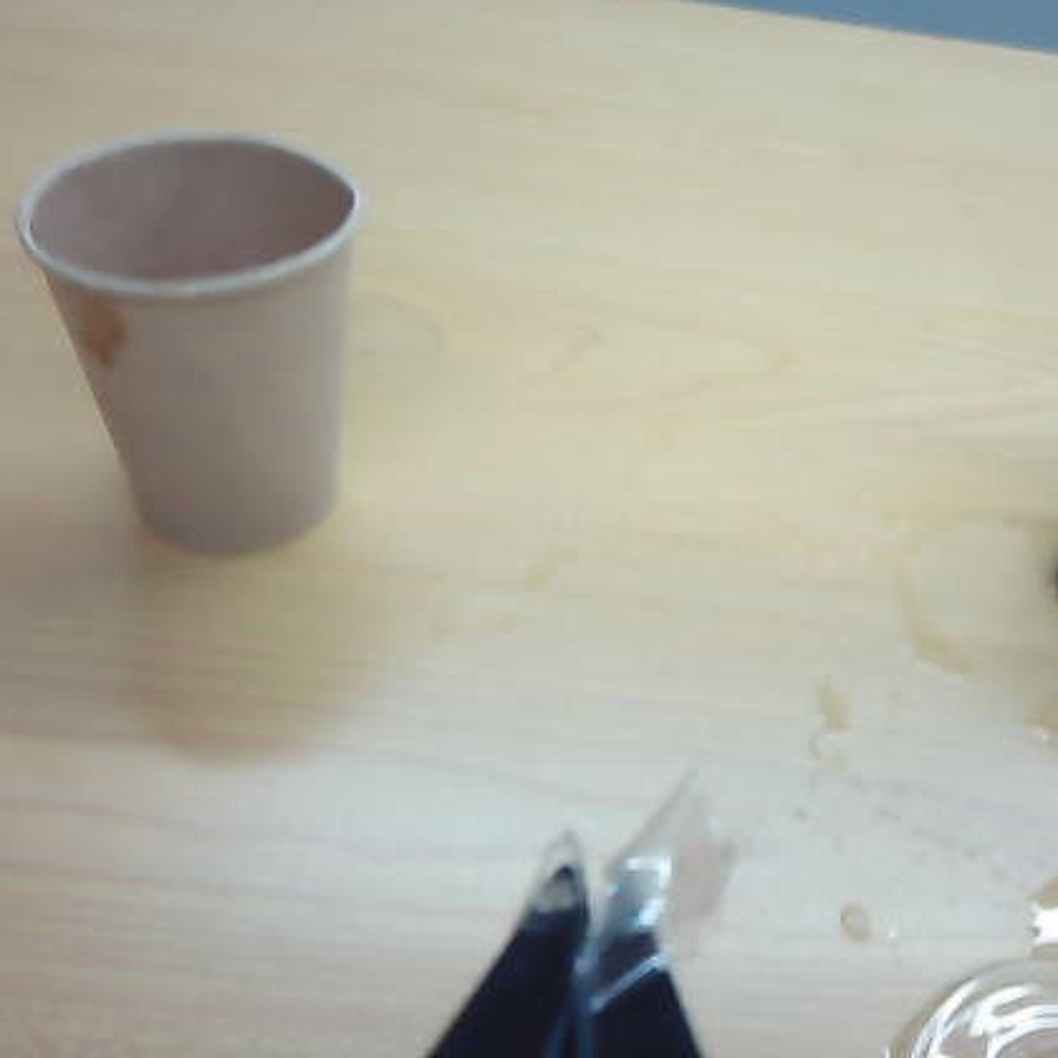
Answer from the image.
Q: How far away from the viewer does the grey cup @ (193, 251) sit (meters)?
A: Approximately 0.309 m.
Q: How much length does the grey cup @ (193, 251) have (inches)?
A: Approximately 4.2 in.
